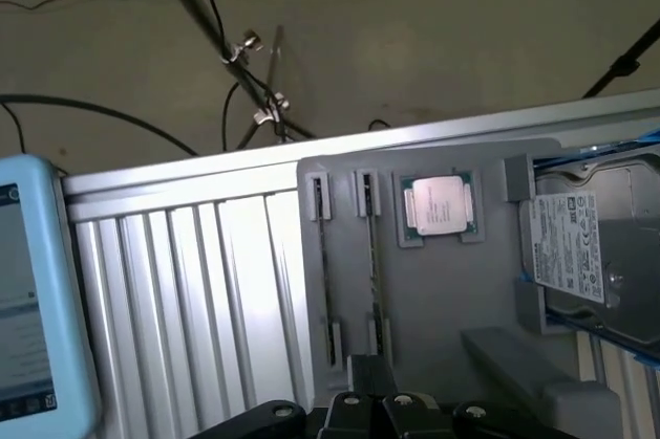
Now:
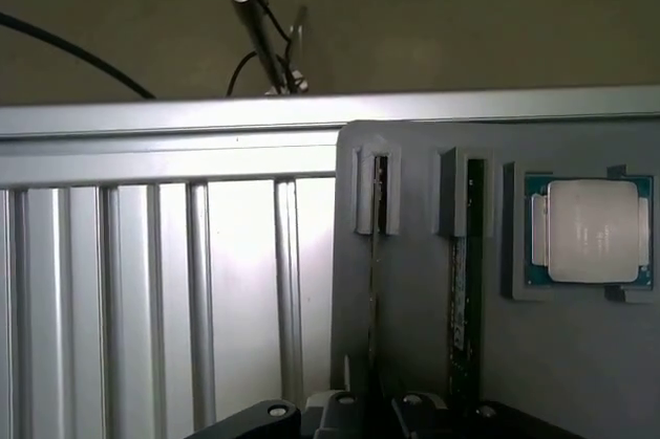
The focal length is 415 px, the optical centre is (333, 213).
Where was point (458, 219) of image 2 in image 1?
[361, 207]
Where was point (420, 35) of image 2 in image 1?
[385, 39]
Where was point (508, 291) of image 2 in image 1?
[398, 243]
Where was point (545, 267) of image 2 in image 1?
[415, 228]
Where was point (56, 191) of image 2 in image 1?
[141, 216]
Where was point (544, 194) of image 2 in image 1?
[411, 188]
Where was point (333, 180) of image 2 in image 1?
[296, 192]
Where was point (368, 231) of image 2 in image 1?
[314, 218]
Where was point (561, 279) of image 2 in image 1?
[425, 233]
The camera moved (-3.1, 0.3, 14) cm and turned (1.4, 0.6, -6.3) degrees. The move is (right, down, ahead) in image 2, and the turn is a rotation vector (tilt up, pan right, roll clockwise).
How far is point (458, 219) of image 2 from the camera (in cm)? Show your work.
In image 1: (361, 207)
Lens distortion: small
With the camera's turn undone = (361, 207) rotated by (-1.4, -0.6, 6.3) degrees = (357, 220)
Disparity in x = 357 - 458 = -101 px
Pixels from centre = 357 - 333 = 24 px
Depth = (focal length × move right - pixels from centre × move ahead) / disparity = (415 × (-3.1) - 24 × 14) / (-101) = (-1286.5 - 336) / (-101) = -1622.5 / (-101) = 16.1 cm
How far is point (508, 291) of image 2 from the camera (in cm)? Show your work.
In image 1: (398, 243)
Lens distortion: small
With the camera's turn undone = (398, 243) rotated by (-1.4, -0.6, 6.3) degrees = (389, 260)
Disparity in x = 389 - 508 = -119 px
Pixels from centre = 389 - 333 = 56 px
Depth = (focal length × move right - pixels from centre × move ahead) / disparity = (415 × (-3.1) - 56 × 14) / (-119) = (-1286.5 - 784) / (-119) = -2070.5 / (-119) = 17.4 cm
